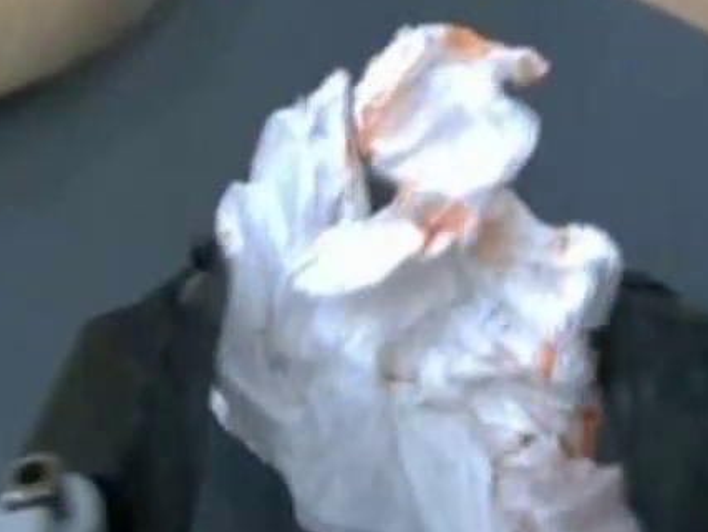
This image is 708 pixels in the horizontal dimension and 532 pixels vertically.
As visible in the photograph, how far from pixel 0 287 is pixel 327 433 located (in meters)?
0.058

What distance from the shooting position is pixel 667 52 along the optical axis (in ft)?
0.601

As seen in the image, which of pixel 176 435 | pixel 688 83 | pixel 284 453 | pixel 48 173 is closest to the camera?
pixel 176 435

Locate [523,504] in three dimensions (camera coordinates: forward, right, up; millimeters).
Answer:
(109, 23, -25)

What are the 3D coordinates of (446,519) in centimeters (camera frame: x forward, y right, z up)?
(11.0, 1.3, -2.6)

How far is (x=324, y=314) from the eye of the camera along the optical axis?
0.367 ft

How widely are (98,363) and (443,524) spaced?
0.160 feet

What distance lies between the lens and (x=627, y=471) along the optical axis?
109 millimetres

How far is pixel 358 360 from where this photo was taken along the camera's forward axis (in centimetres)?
11.1

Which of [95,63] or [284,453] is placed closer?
[284,453]

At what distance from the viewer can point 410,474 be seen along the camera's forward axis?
0.111 meters

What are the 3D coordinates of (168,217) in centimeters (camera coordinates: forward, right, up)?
(14.1, -3.3, 0.6)

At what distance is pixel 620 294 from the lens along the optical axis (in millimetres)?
115

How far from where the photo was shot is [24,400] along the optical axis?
0.123 metres

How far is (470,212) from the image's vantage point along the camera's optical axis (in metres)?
0.110

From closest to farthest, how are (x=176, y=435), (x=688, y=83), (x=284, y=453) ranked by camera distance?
(x=176, y=435)
(x=284, y=453)
(x=688, y=83)

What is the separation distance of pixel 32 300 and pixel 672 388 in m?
0.097

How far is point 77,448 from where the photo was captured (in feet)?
0.266

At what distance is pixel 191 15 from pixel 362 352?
0.078 metres

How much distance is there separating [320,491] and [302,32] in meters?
0.079

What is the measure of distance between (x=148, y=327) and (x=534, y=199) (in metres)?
0.085

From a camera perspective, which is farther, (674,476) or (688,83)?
(688,83)
